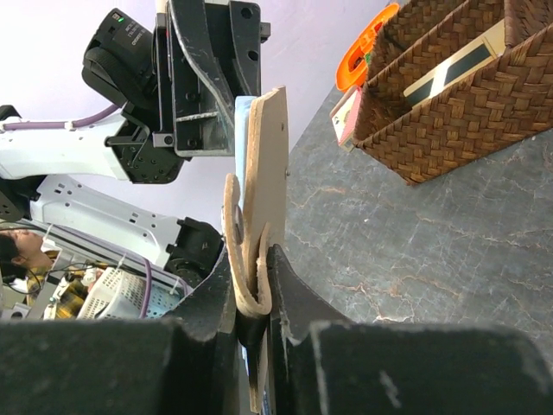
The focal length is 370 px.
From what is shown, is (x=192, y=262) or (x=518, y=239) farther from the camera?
(x=192, y=262)

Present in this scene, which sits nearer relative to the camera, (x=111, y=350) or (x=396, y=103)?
(x=111, y=350)

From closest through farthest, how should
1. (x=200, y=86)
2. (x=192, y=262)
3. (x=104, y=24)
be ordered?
(x=200, y=86), (x=104, y=24), (x=192, y=262)

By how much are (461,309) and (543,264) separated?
0.199ft

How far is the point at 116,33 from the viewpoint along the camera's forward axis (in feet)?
0.974

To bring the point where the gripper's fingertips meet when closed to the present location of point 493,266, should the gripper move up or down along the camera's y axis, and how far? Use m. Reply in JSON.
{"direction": "down", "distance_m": 0.025}

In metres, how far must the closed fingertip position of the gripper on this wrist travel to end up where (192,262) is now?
0.395

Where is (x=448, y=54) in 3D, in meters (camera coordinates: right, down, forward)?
(0.158, -0.140, 0.350)

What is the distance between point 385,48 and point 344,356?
0.473 m

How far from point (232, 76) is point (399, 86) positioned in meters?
0.231

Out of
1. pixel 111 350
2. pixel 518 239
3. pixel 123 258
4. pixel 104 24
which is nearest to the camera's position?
pixel 111 350

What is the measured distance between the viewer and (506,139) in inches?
11.82

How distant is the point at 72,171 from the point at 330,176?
344 millimetres

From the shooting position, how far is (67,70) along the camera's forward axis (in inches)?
27.33

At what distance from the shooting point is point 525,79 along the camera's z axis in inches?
9.92

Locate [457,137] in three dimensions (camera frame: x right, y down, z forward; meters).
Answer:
(0.148, -0.057, 0.313)

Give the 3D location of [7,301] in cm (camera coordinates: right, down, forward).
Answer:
(-61.5, 21.4, 81.7)

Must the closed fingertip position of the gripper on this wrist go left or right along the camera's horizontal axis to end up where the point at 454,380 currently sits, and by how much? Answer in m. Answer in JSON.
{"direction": "right", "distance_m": 0.023}

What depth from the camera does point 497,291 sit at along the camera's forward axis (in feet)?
0.847

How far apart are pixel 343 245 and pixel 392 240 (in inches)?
3.12

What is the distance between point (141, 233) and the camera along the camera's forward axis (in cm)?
51.4

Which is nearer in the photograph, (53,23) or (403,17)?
(403,17)

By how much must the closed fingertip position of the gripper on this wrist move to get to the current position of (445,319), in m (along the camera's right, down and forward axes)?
(0.134, 0.066, 0.132)

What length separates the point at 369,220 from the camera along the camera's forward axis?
421mm

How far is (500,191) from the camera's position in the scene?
29.4cm

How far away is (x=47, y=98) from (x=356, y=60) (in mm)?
588

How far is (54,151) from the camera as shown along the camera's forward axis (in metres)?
0.394
